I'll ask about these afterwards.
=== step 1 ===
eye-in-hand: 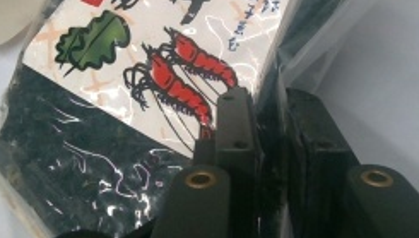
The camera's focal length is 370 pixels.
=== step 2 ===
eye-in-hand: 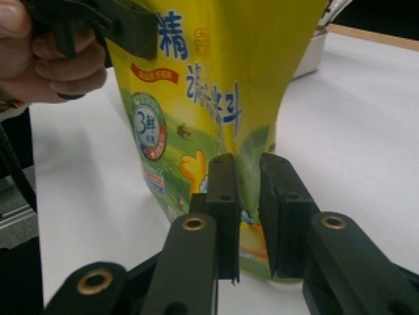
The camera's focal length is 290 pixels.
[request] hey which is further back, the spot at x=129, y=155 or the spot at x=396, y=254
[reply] the spot at x=129, y=155
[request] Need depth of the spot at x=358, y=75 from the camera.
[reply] about 14.1in
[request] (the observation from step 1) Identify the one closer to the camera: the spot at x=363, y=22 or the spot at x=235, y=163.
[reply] the spot at x=235, y=163
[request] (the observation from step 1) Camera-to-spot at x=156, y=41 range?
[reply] about 5.2in
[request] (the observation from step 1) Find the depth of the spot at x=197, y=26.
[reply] about 4.9in
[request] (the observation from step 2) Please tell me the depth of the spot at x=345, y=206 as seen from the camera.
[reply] about 8.0in
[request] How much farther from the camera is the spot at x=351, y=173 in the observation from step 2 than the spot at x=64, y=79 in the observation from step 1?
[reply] 2.9in
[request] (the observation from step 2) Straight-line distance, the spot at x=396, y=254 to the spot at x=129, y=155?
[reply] about 9.5in
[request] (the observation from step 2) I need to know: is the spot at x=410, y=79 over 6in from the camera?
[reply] yes
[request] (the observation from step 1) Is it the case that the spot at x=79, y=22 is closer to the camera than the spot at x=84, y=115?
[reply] no
